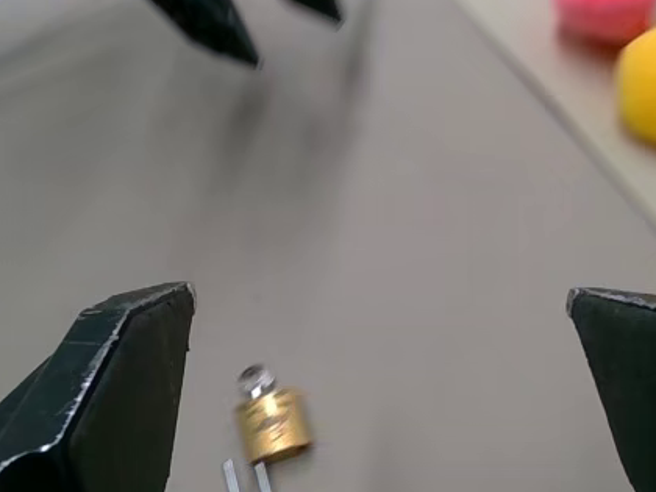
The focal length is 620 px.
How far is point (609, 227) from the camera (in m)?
0.284
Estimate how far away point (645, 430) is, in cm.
8.2
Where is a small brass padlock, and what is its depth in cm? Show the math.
Pixel: (274, 427)
Opposite edges: (236, 420), (302, 405)
Size in the image = √((302 - 236)² + (420 - 405)²) = 68 px
True size ≈ 2.5 cm
Distance = focal length × true size / size in the image = 620 × 2.5 / 68 = 22.8 cm
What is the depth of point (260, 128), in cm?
33.2
